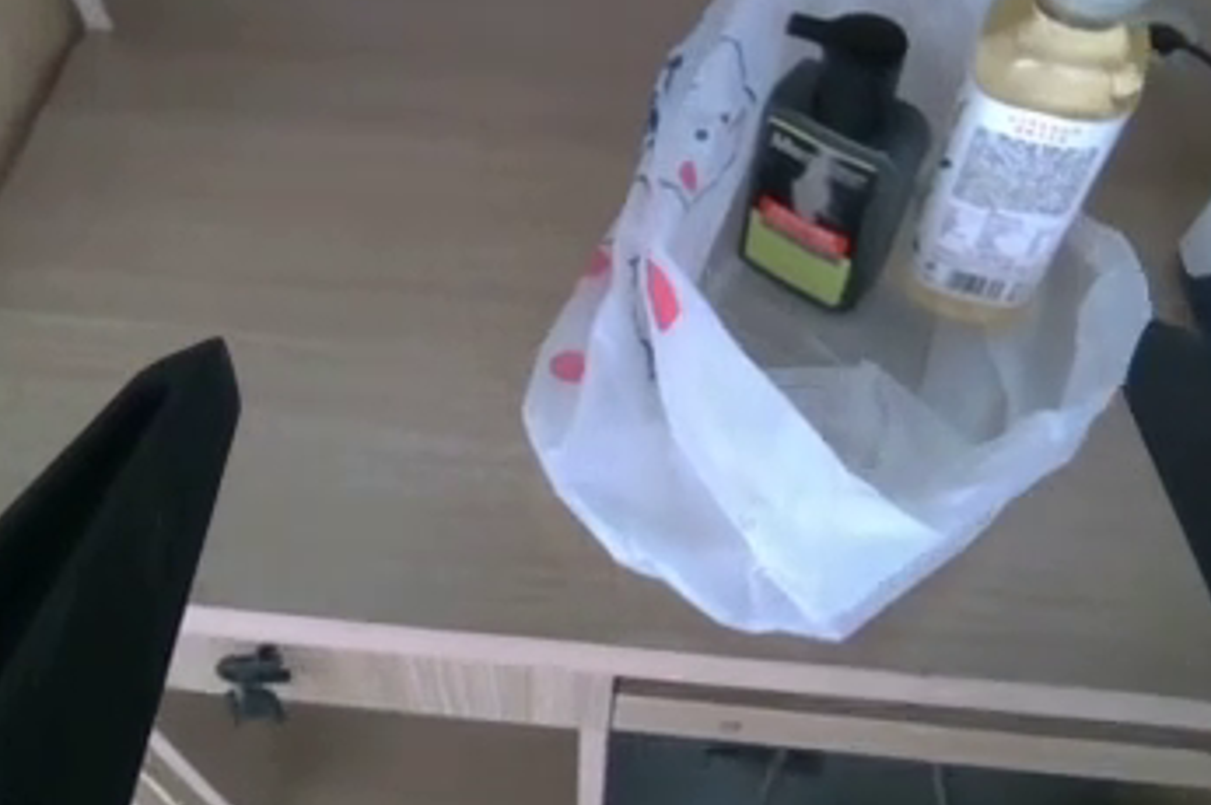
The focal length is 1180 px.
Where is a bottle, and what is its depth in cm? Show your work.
Position in the image: (1055, 82)
Edge pixels: (968, 80), (1108, 151)
Size in the image = √((1108 − 968)² + (151 − 80)²) = 157 px
Physical size ≈ 5.8 cm
Distance = focal length × physical size / size in the image = 1180 × 5.8 / 157 = 43.6 cm
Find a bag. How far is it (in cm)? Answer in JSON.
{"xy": [785, 446], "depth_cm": 38.4}
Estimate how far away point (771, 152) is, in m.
0.475
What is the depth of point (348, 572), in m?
0.450
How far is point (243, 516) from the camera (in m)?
0.465
